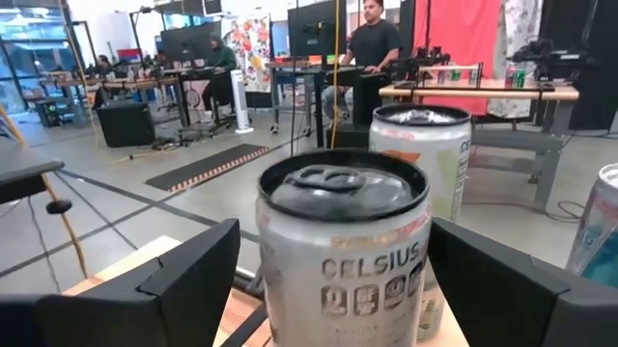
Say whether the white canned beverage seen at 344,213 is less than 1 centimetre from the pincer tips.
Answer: No.
